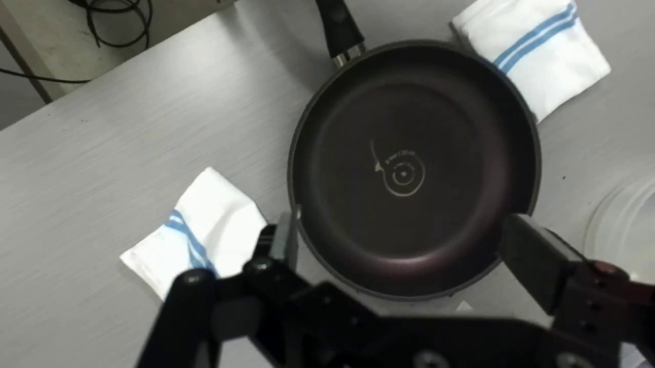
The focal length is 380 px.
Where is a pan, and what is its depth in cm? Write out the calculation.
Position in the image: (415, 155)
Endpoints: (391, 298), (436, 41)
Size in the image = √((436 - 391)² + (298 - 41)²) = 261 px
True size ≈ 30.2 cm
Distance from the camera = focal length × true size / size in the image = 380 × 30.2 / 261 = 44.0 cm
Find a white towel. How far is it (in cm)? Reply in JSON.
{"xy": [526, 33], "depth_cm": 47.0}
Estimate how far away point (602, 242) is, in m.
0.536
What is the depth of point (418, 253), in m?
0.505
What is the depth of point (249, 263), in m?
0.115
